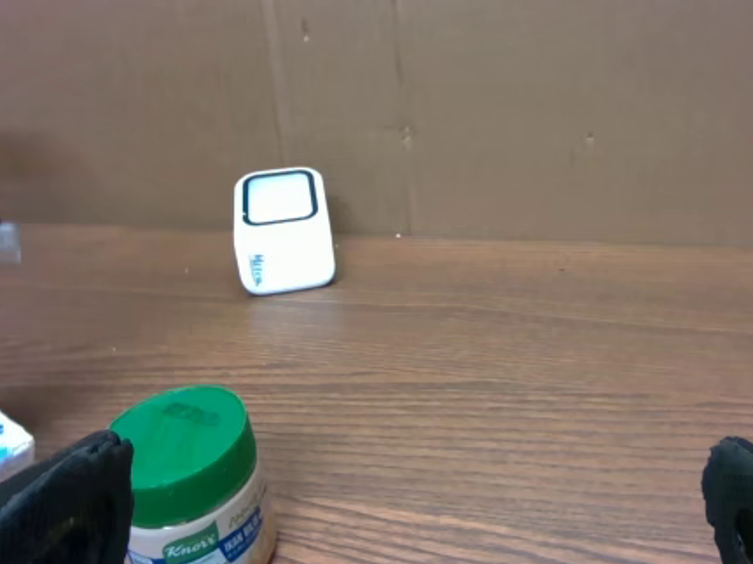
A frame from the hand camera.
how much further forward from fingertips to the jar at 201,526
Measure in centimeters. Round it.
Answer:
10 cm in the pointing direction.
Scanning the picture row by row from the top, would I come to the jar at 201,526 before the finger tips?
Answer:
No.
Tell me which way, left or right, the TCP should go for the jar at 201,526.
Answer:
Left, judging by the image.
